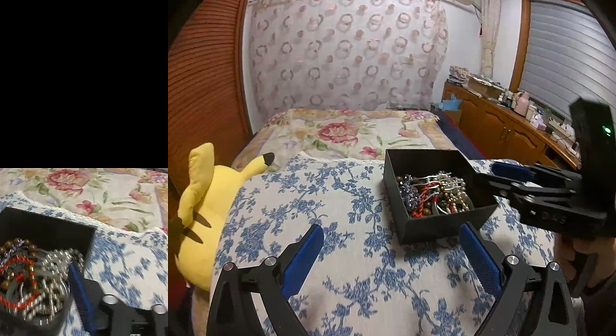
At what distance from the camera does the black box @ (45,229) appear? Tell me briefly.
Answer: About 0.224 m from the camera.
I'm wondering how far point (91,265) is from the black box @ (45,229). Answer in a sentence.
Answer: The distance is about 0.080 m.
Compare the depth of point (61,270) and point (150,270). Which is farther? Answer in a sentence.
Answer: Point (150,270) lies farther out.
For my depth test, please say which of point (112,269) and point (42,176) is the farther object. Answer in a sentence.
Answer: It would be point (42,176).
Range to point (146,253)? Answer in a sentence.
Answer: It's about 0.265 m away.
